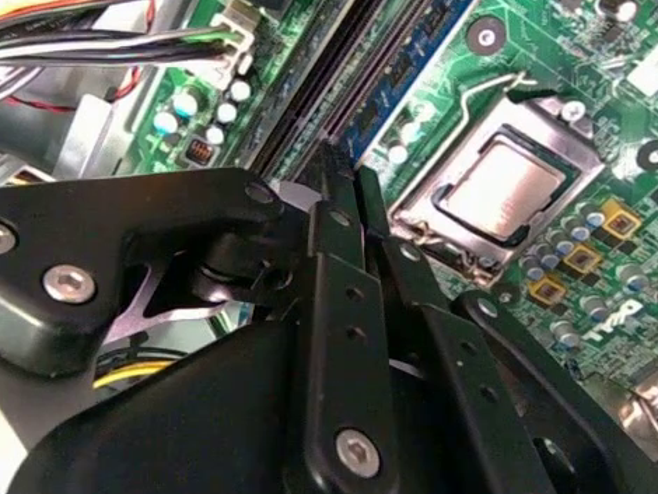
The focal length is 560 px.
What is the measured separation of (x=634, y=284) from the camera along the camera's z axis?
0.709 ft

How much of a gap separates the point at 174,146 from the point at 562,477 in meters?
0.151

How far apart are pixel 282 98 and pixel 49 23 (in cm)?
6.8

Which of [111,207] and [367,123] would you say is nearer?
[111,207]

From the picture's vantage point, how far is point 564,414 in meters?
0.105

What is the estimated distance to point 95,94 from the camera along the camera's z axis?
0.629 ft

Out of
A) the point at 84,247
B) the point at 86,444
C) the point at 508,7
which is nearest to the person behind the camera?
the point at 86,444

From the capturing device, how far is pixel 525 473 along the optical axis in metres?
0.077

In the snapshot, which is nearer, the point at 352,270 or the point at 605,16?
the point at 352,270

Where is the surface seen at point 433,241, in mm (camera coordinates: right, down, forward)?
(39, -2, 209)

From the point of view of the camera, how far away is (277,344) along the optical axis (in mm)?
87

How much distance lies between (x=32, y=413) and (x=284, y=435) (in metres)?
0.031

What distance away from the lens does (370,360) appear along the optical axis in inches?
3.27

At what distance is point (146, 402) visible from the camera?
0.218ft

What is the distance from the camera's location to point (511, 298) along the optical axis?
0.752 ft

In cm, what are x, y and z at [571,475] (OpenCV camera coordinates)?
(4.2, 4.0, 10.1)

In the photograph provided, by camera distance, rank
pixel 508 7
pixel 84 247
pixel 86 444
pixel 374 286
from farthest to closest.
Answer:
1. pixel 508 7
2. pixel 374 286
3. pixel 84 247
4. pixel 86 444

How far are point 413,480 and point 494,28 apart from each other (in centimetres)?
13.9

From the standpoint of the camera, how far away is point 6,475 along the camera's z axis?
0.216 ft

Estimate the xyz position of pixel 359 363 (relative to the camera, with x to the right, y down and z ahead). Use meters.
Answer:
(0.004, 0.017, 0.081)

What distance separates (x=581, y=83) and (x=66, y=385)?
0.560 ft

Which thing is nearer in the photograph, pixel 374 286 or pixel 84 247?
pixel 84 247
